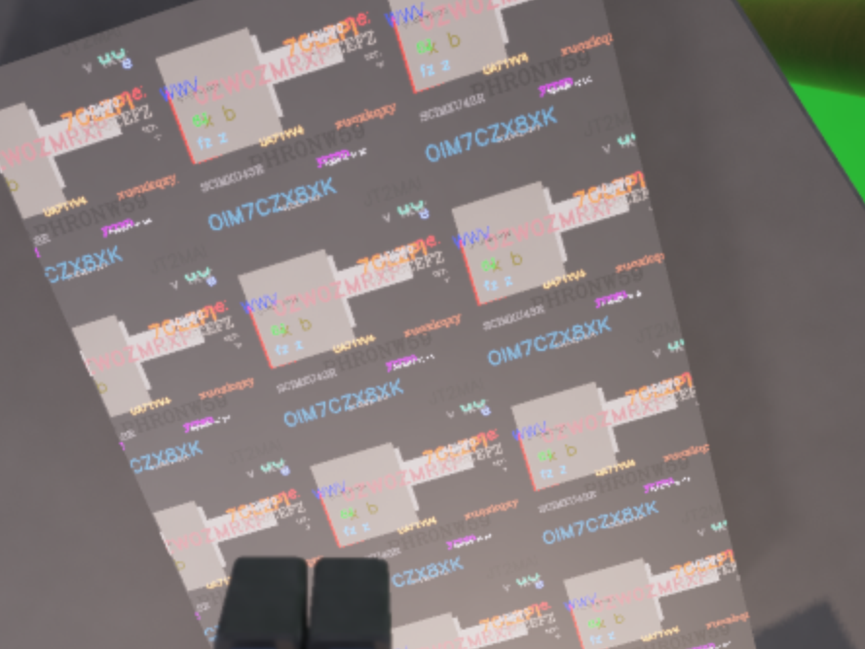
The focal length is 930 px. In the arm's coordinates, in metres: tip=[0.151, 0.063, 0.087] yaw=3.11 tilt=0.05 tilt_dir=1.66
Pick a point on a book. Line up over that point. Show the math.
Book: at (392, 305)
Spot straight below the gripper: (338, 264)
Offset right in the picture ≈ 0.014 m
Offset up in the picture ≈ -0.012 m
Picture right, in the arm's axes = (cos(yaw), sin(yaw)) = (cos(3.11), sin(3.11)) = (-1.000, 0.032)
Picture up, in the arm's axes = (-sin(yaw), cos(yaw)) = (-0.032, -1.000)
Move = offset right × picture right + offset up × picture up = 0.014 × (-1.000, 0.032) + (-0.012) × (-0.032, -1.000) = (-0.014, 0.012) m
Goal = tip + move = (0.151, 0.063) + (-0.014, 0.012) = (0.137, 0.075) m
Distance to move = √((-0.014)² + 0.012²) = 0.018 m
Already lined up (within 0.02 m)? 0.018 < 0.02, so yes
